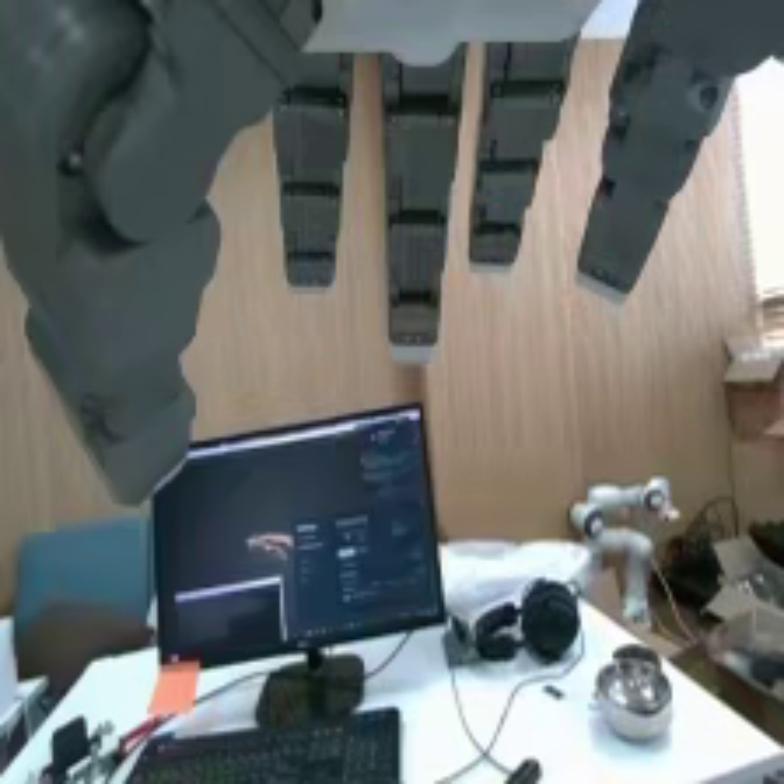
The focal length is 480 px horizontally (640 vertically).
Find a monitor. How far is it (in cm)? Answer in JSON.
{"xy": [313, 537], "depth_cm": 94.4}
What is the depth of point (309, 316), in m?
2.669
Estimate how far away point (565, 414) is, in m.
2.713
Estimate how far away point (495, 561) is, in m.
1.067
